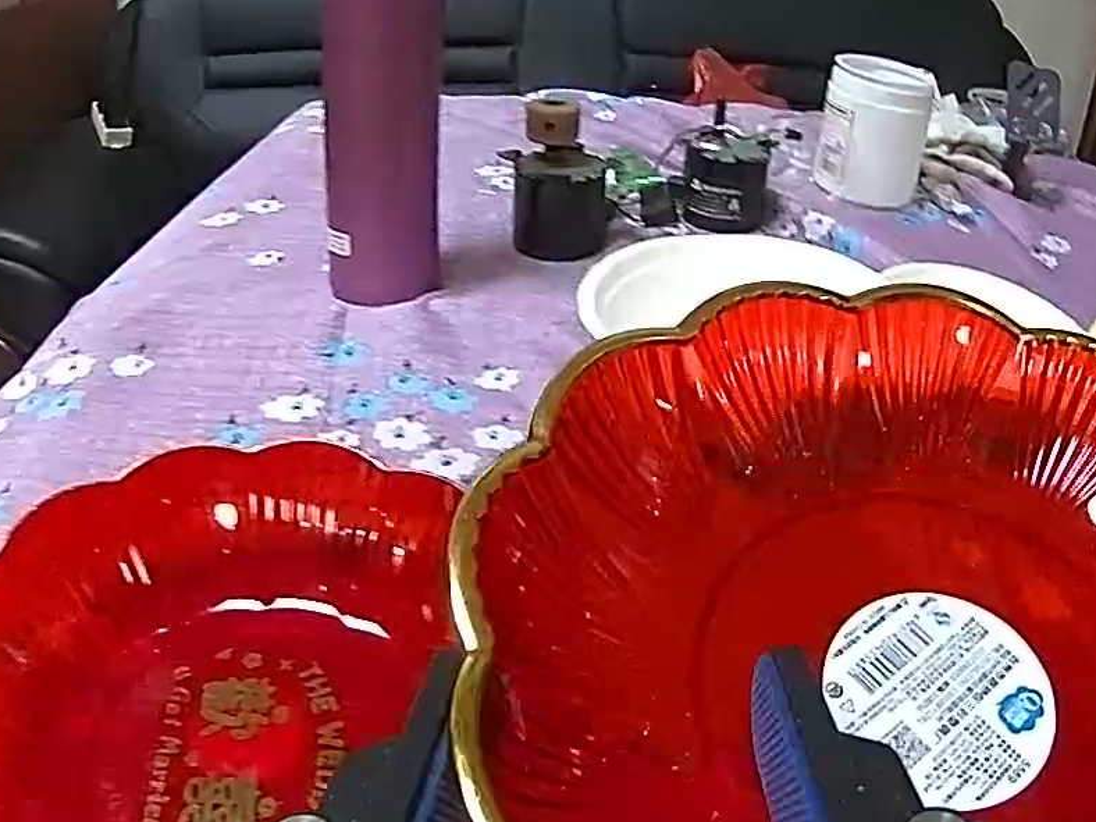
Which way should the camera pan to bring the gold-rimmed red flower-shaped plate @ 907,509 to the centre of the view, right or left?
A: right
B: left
A

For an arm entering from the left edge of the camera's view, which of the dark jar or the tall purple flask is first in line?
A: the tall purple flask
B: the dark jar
A

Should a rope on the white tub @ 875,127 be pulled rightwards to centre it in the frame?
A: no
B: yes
A

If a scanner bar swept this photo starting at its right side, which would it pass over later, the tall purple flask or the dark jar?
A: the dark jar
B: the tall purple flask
B

